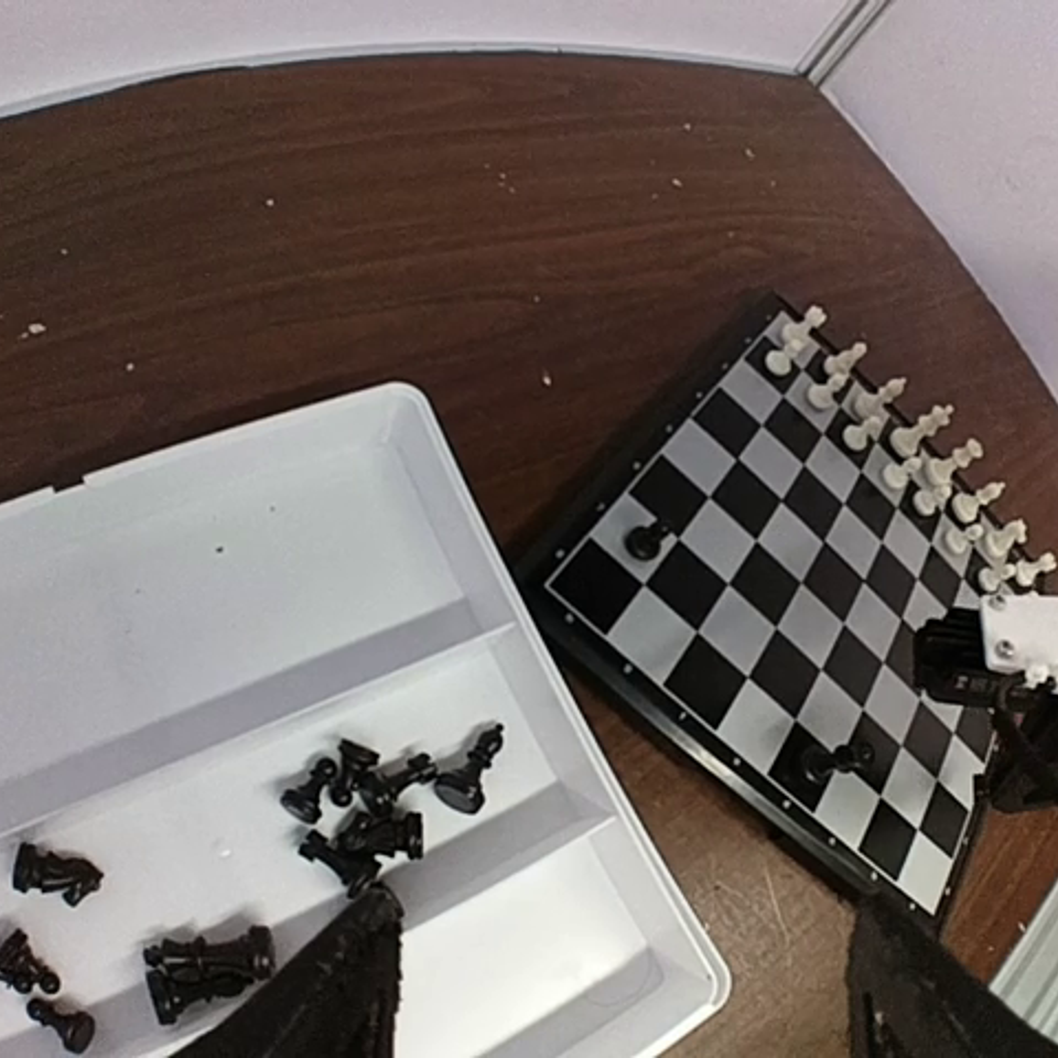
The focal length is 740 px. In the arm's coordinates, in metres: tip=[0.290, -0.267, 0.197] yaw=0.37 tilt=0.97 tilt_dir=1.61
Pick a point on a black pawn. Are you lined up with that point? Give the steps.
Black pawn: pixel (459, 787)
Going straight down, the gripper lands at: (411, 903)
Offset right in the picture ≈ 0.012 m
Offset up in the picture ≈ 0.042 m
Picture right, in the arm's axes = (cos(yaw), sin(yaw)) = (cos(0.37), sin(0.37)) = (0.932, 0.362)
Picture up, in the arm's axes = (-sin(yaw), cos(yaw)) = (-0.362, 0.932)
Move = offset right × picture right + offset up × picture up = 0.012 × (0.932, 0.362) + 0.042 × (-0.362, 0.932) = (-0.004, 0.043) m
Goal = tip + move = (0.290, -0.267) + (-0.004, 0.043) = (0.286, -0.224) m
Length of the move = √((-0.004)² + 0.043²) = 0.043 m
Lined up (within 0.02 m)? 0.043 ≥ 0.02, so no
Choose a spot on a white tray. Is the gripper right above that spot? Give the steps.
White tray: pixel (137, 649)
Going straight down, the gripper lands at: (411, 903)
Offset right in the picture ≈ -0.113 m
Offset up in the picture ≈ 0.076 m
Picture right, in the arm's axes = (cos(yaw), sin(yaw)) = (cos(0.37), sin(0.37)) = (0.932, 0.362)
Picture up, in the arm's axes = (-sin(yaw), cos(yaw)) = (-0.362, 0.932)
Move = offset right × picture right + offset up × picture up = -0.113 × (0.932, 0.362) + 0.076 × (-0.362, 0.932) = (-0.133, 0.030) m
Goal = tip + move = (0.290, -0.267) + (-0.133, 0.030) = (0.157, -0.237) m
Length of the move = √((-0.133)² + 0.030²) = 0.136 m
Lined up (within 0.02 m)? 0.136 ≥ 0.02, so no
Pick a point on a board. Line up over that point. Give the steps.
Board: pixel (759, 640)
Going straight down, the gripper lands at: (411, 903)
Offset right in the picture ≈ 0.146 m
Offset up in the picture ≈ 0.120 m
Picture right, in the arm's axes = (cos(yaw), sin(yaw)) = (cos(0.37), sin(0.37)) = (0.932, 0.362)
Picture up, in the arm's axes = (-sin(yaw), cos(yaw)) = (-0.362, 0.932)
Move = offset right × picture right + offset up × picture up = 0.146 × (0.932, 0.362) + 0.120 × (-0.362, 0.932) = (0.093, 0.165) m
Goal = tip + move = (0.290, -0.267) + (0.093, 0.165) = (0.383, -0.102) m
Length of the move = √(0.093² + 0.165²) = 0.189 m
Lined up to begin with (within 0.02 m)? 0.189 ≥ 0.02, so no
